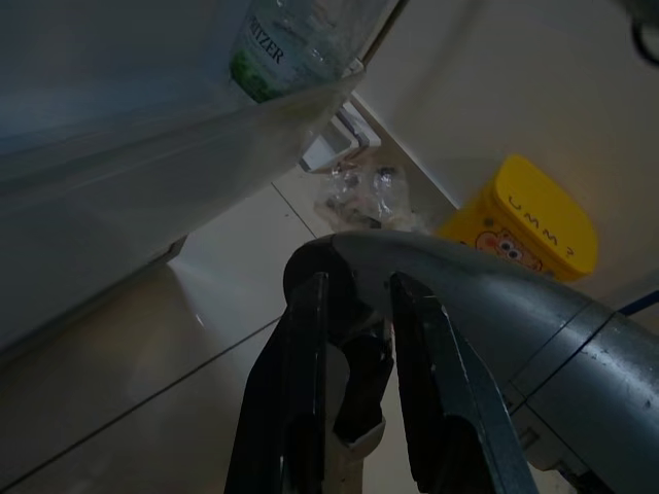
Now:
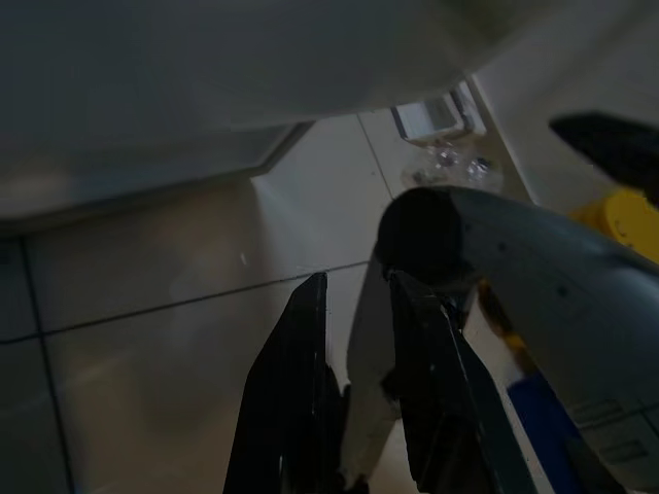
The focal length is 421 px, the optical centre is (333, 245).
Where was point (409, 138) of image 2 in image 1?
[312, 169]
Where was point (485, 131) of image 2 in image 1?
[380, 141]
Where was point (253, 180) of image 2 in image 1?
[170, 264]
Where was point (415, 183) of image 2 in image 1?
[329, 210]
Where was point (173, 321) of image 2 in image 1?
[126, 431]
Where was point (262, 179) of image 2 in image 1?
[178, 260]
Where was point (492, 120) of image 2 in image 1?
[384, 129]
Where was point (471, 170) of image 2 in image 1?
[375, 183]
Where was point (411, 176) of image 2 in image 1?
[324, 205]
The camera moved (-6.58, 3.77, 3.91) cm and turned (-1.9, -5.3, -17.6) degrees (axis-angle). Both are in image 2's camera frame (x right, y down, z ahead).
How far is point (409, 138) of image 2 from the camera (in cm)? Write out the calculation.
In image 1: (312, 169)
Lens distortion: small
Without the rotation = (312, 169) rotated by (1.9, 5.3, 17.6) degrees = (377, 158)
Shift in x = 377 - 409 = -32 px
Pixels from centre = 377 - 333 = 44 px
Depth = (focal length * move right - pixels from centre * move ahead) / shift = (421 * (-6.58) - 44 * 3.91) / (-32) = (-2770.18 - 172.04) / (-32) = -2942.22 / (-32) = 91.9 cm
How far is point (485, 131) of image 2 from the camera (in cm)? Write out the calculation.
In image 1: (380, 141)
Lens distortion: small
Without the rotation = (380, 141) rotated by (1.9, 5.3, 17.6) degrees = (452, 150)
Shift in x = 452 - 485 = -33 px
Pixels from centre = 452 - 333 = 119 px
Depth = (focal length * move right - pixels from centre * move ahead) / shift = (421 * (-6.58) - 119 * 3.91) / (-33) = (-2770.18 - 465.29) / (-33) = -3235.47 / (-33) = 98.0 cm
